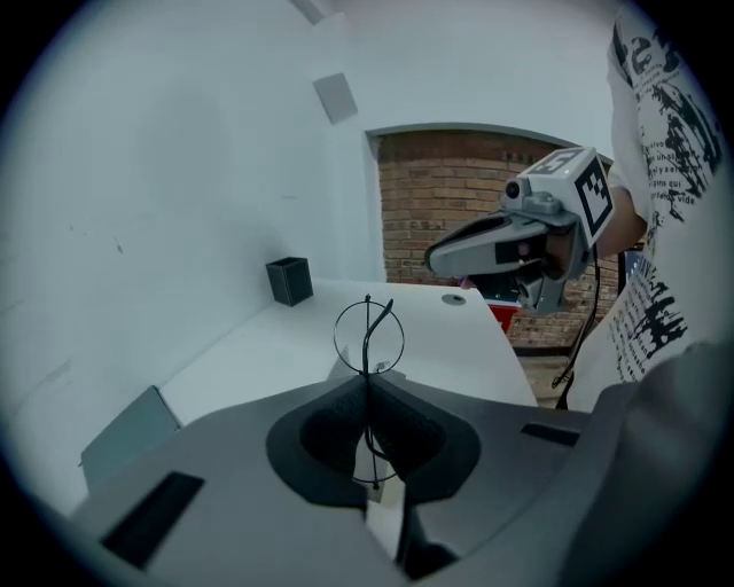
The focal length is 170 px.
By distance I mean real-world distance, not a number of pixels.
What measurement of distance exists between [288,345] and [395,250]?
3.174 feet

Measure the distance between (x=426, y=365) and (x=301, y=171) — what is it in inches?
29.77

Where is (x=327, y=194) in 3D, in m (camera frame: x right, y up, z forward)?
(-0.192, 0.487, 0.767)

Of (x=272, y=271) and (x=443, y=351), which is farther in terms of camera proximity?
(x=272, y=271)

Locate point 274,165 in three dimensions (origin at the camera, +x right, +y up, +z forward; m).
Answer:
(-0.299, 0.418, 0.449)

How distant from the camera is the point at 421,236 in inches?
41.46

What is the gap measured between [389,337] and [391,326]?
0.135ft

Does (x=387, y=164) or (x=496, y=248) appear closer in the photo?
(x=496, y=248)

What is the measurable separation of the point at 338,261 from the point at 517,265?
882 millimetres

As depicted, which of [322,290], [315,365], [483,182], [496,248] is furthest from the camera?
[483,182]

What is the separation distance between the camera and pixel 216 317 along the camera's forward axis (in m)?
0.35

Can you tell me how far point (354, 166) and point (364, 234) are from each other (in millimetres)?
360

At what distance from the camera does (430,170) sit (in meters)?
0.86

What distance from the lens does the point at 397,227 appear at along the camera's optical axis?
3.518ft

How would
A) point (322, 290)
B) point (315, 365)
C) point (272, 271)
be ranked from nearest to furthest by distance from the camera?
point (315, 365), point (272, 271), point (322, 290)

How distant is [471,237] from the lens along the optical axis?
13.8cm

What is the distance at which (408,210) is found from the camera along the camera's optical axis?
100.4 centimetres

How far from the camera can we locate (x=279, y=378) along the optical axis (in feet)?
0.87

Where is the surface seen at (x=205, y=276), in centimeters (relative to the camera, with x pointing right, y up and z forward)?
(-37.1, 4.0, 31.5)

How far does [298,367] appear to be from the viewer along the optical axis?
29.1 cm

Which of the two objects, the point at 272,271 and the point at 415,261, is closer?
the point at 272,271

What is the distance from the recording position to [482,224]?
164mm

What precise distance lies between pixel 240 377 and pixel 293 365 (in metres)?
0.11
